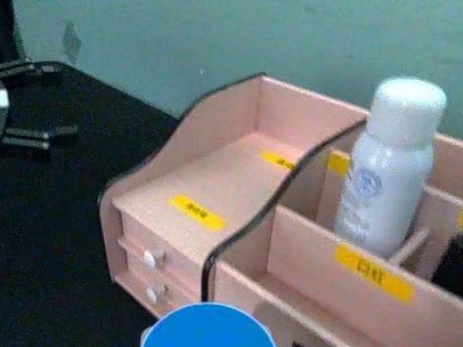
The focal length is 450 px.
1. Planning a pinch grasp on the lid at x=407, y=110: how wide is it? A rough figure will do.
3 centimetres.
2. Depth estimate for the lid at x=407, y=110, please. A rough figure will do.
23 centimetres.
